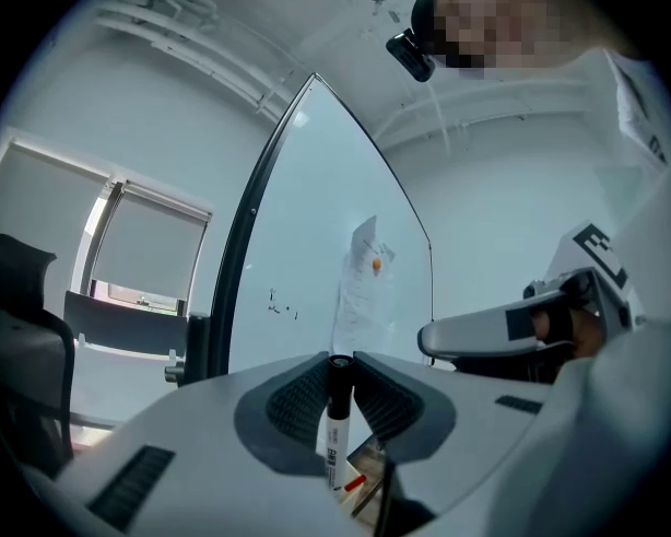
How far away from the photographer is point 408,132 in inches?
68.05

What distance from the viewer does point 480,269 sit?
1.150m

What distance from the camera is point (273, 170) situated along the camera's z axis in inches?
7.47

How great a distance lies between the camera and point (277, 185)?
7.58 inches

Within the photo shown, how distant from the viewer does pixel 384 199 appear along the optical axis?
47.2 cm

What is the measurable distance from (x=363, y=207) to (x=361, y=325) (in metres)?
0.254

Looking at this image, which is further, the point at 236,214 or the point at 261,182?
the point at 261,182

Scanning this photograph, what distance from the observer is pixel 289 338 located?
0.187 metres

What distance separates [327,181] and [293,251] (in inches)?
5.92

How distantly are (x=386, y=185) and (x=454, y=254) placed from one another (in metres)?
1.234

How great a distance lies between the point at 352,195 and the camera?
0.327 metres

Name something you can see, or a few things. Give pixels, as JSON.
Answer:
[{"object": "marker", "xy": [338, 419]}]

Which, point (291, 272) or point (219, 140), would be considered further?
point (219, 140)

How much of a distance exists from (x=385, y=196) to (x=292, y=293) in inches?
17.30

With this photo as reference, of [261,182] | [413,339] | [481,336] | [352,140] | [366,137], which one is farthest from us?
[413,339]

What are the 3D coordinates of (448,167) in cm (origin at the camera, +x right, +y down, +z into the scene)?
(132.9, -119.9, 154.5)

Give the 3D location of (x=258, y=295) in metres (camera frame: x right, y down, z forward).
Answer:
(-0.082, 0.029, 0.165)

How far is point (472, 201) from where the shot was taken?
4.288 ft
